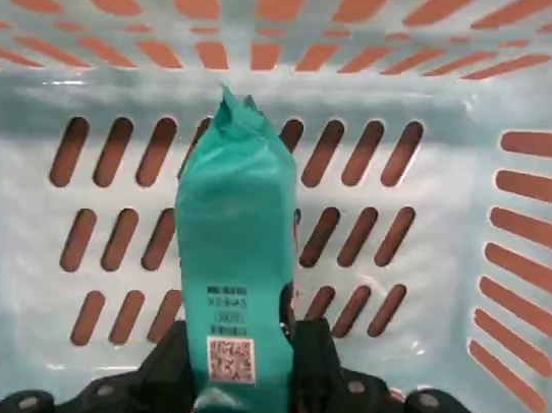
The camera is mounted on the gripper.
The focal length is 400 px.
### What's the distance to pixel [211, 59] from the camera position?
Roughly 15.1 centimeters.

### What's the distance to pixel [205, 39] from the camera position?
Roughly 12.4 centimeters.

### What's the distance to pixel [464, 128] from the camera position?
Roughly 21.2 centimeters.

### What's the distance to pixel [87, 258] from the camera position?
Roughly 21.2 centimeters.

